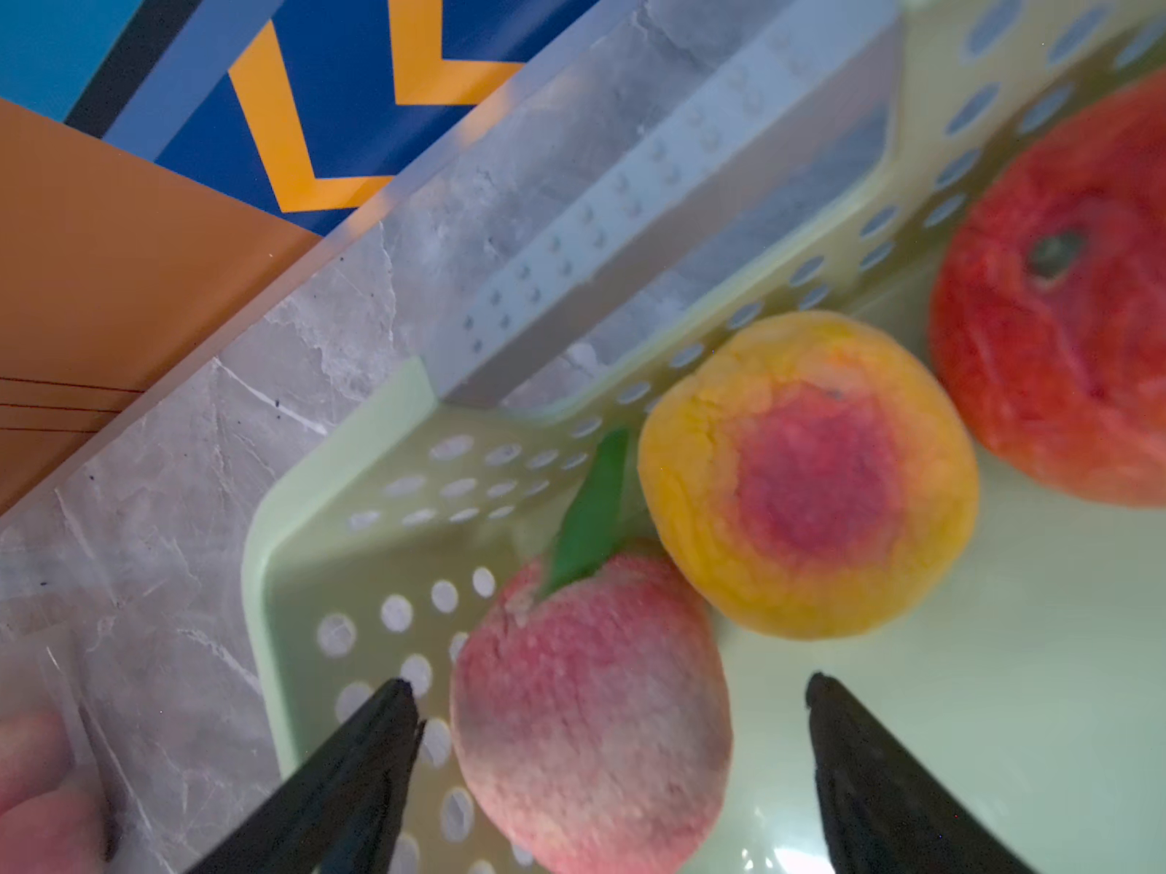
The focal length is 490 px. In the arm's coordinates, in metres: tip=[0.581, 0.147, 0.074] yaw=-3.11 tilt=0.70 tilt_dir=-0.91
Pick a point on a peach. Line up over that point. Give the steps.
Peach: at (592, 711)
Going straight down, the gripper lands at: (613, 706)
Gap right in the image ≈ -0.001 m
Gap up in the image ≈ 0.001 m
Image right, in the arm's axes = (cos(yaw), sin(yaw)) = (cos(-3.11), sin(-3.11)) = (-1.000, -0.032)
Image up, in the arm's axes = (-sin(yaw), cos(yaw)) = (0.032, -1.000)
Move = gap right × image right + gap up × image up = -0.001 × (-1.000, -0.032) + 0.001 × (0.032, -1.000) = (0.001, -0.001) m
Goal = tip + move = (0.581, 0.147) + (0.001, -0.001) = (0.582, 0.146) m
Distance to move = √(0.001² + (-0.001)²) = 0.001 m
Lined up before moving (within 0.02 m)? 0.001 < 0.02, so yes
